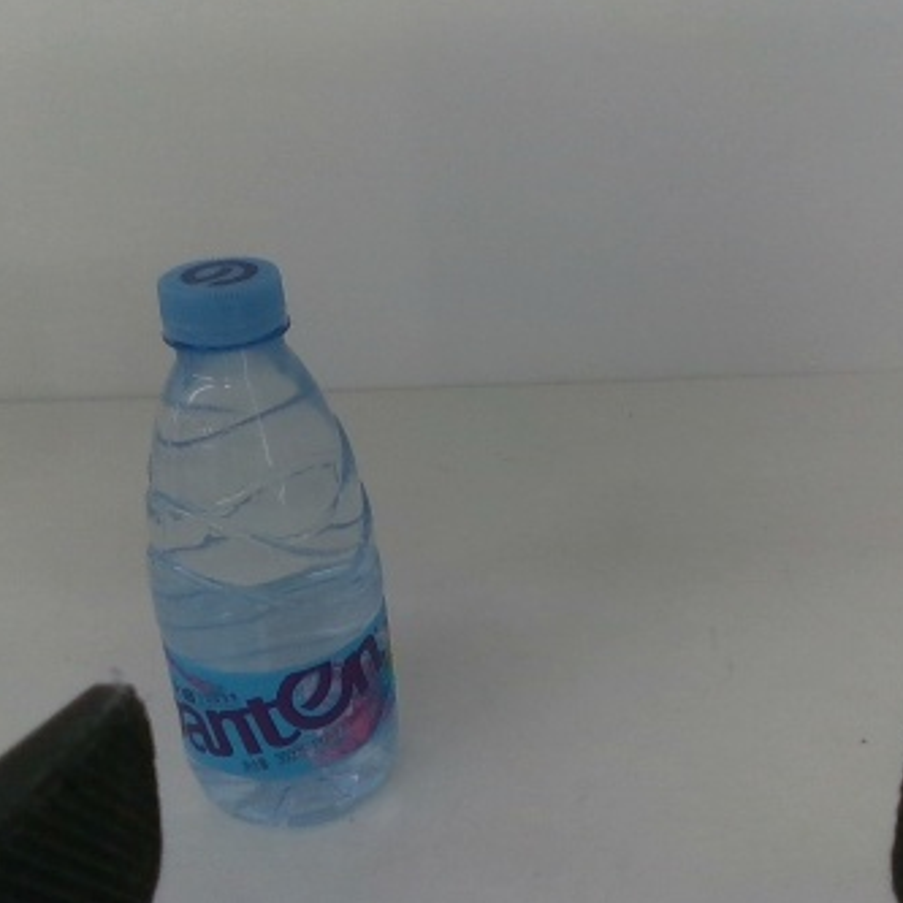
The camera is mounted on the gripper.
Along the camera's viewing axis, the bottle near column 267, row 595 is 328 millimetres out.
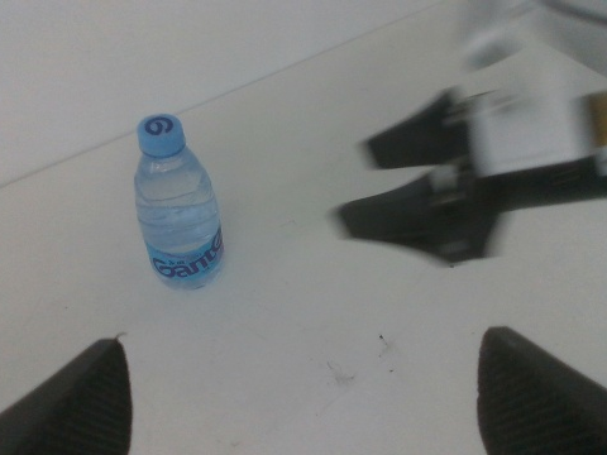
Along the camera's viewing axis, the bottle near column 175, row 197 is 427 millimetres out.
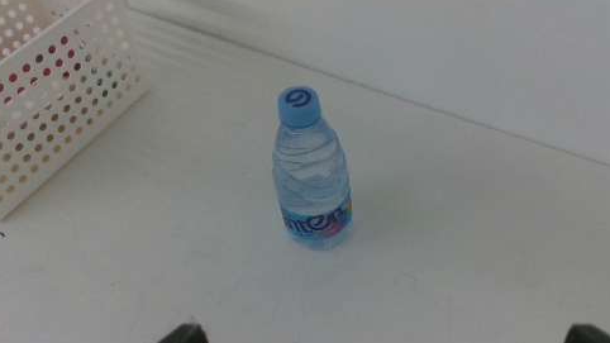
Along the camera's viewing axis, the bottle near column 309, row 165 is 459 millimetres out.
